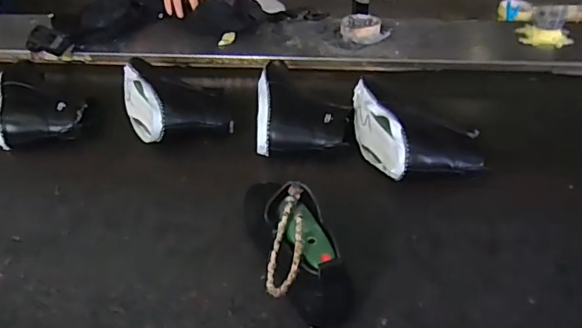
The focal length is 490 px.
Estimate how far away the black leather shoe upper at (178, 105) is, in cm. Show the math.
Edges: (124, 105), (227, 106)
Physical span ≈ 18.6 cm
Span in the image = sqrt((227 - 124)^2 + (106 - 105)^2) = 103 px
Distance from the camera = focal length * physical span / span in the image = 490 * 18.6 / 103 = 88.5 cm
